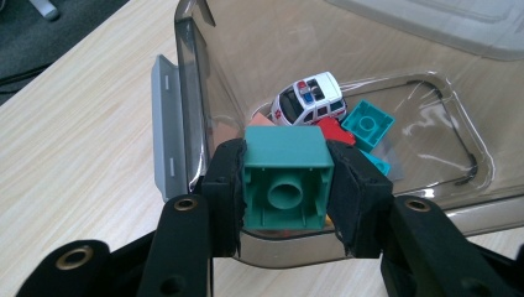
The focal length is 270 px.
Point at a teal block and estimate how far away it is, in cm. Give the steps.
Pixel: (368, 121)
Opposite edges: (351, 114), (382, 137)
Size in the image = √((382 - 351)² + (137 - 114)²) = 39 px
Physical size ≈ 3.2 cm
Distance from the camera = focal length · physical size / size in the image = 270 · 3.2 / 39 = 22.2 cm
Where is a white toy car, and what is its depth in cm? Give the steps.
Pixel: (310, 102)
Opposite edges: (272, 106), (341, 94)
Size in the image = √((341 - 272)² + (106 - 94)²) = 70 px
Physical size ≈ 6.0 cm
Distance from the camera = focal length · physical size / size in the image = 270 · 6.0 / 70 = 23.1 cm
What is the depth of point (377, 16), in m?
0.289
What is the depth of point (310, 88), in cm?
21.9
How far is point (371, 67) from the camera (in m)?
0.271
